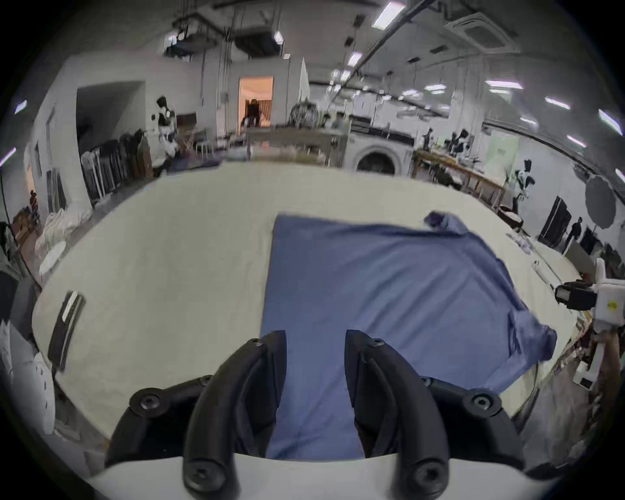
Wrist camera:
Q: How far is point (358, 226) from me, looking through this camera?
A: 16.9 inches
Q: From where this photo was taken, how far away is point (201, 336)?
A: 7.9 inches
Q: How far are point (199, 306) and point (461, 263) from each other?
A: 22.5 inches
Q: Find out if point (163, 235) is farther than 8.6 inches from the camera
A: yes
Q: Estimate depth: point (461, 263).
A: 14.8 inches
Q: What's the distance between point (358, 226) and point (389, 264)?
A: 4.9 inches
